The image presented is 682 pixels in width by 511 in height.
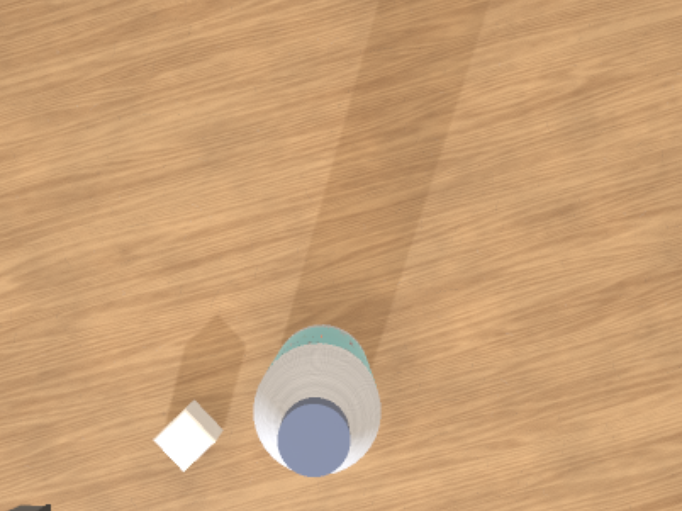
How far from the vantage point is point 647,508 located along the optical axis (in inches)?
16.49

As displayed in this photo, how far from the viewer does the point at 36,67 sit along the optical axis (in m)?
0.419

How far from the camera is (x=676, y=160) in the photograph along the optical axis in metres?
0.422

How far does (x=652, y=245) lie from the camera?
421 mm

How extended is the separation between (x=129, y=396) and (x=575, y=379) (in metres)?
0.302

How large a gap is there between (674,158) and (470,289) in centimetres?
16.3

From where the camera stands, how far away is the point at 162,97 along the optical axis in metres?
0.419

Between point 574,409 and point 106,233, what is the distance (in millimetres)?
338

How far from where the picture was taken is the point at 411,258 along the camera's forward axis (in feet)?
1.377

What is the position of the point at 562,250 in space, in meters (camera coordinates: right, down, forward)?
(0.150, -0.003, 0.421)

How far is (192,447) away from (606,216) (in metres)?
0.312

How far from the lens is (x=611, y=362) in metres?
0.420

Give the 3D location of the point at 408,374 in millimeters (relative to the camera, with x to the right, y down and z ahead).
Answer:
(45, 80, 418)

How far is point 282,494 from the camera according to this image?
41.6 centimetres

